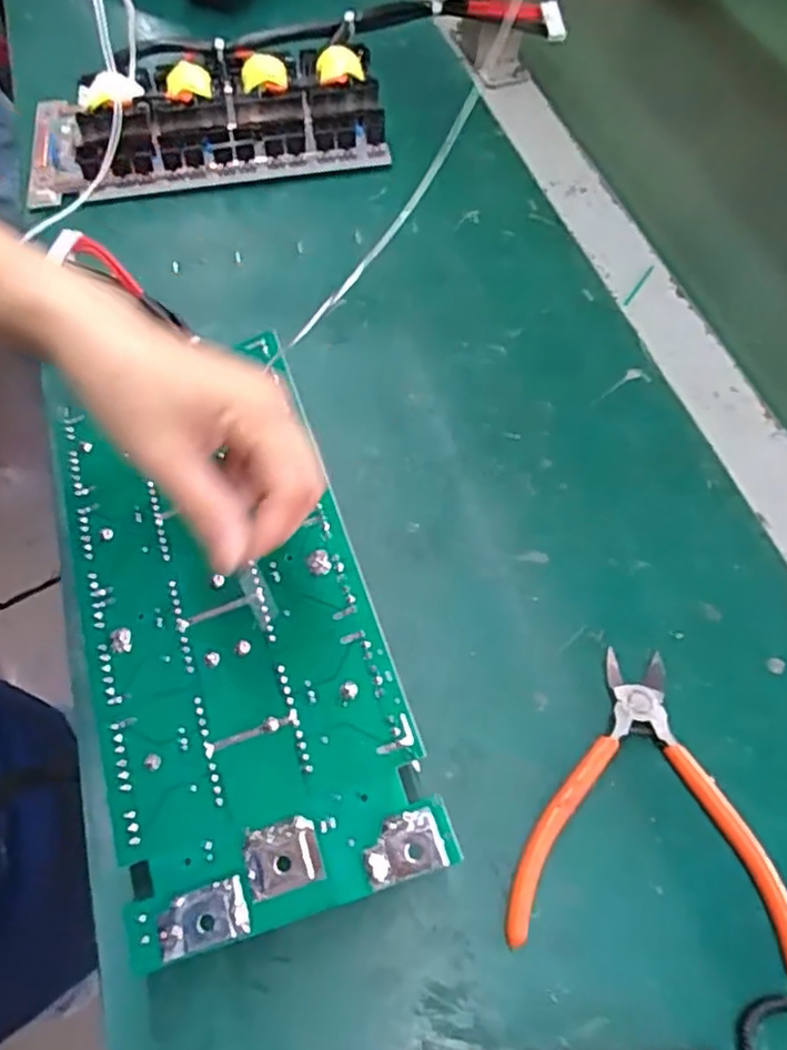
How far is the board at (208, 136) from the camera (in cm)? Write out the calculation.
Edge pixels: (32, 147), (381, 104)
True size ≈ 28.3 cm
Apparent size = √((381 − 32)² + (147 − 104)²) = 352 px
Focal length ≈ 740 px
Depth = focal length × true size / apparent size = 740 × 28.3 / 352 = 59.5 cm
